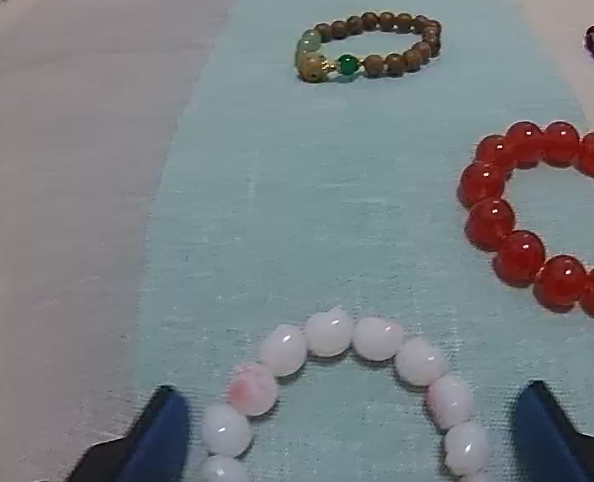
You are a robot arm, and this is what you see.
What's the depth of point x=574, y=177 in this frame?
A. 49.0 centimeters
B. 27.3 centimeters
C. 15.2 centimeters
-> C. 15.2 centimeters
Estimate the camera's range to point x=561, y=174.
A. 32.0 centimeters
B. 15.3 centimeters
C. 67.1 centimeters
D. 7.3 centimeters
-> B. 15.3 centimeters
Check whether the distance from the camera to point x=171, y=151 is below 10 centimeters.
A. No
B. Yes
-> A. No
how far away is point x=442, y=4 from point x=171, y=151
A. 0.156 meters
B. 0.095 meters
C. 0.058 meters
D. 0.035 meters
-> A. 0.156 meters
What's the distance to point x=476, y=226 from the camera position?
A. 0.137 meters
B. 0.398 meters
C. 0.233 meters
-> A. 0.137 meters
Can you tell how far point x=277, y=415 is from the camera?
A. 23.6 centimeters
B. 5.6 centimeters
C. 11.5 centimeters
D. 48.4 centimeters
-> C. 11.5 centimeters
